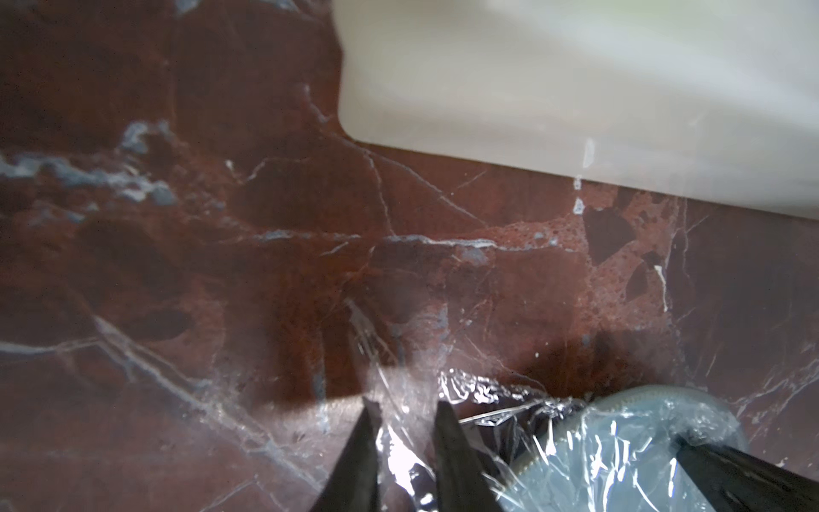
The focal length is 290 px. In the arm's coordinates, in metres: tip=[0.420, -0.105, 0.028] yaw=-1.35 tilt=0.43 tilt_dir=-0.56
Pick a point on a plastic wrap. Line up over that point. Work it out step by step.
Plastic wrap: at (567, 454)
Where the gripper would land: (395, 388)
Error right in the image ≈ 0.070 m
Error up in the image ≈ -0.032 m
Image right, in the arm's axes = (cos(yaw), sin(yaw)) = (cos(-1.35), sin(-1.35)) = (0.219, -0.976)
Image up, in the arm's axes = (-sin(yaw), cos(yaw)) = (0.976, 0.219)
Move = error right × image right + error up × image up = 0.070 × (0.219, -0.976) + (-0.032) × (0.976, 0.219) = (-0.016, -0.075) m
Goal = tip + move = (0.420, -0.105) + (-0.016, -0.075) = (0.404, -0.180) m
Distance to move = √((-0.016)² + (-0.075)²) = 0.077 m
Lined up before moving (within 0.02 m)? 0.077 ≥ 0.02, so no
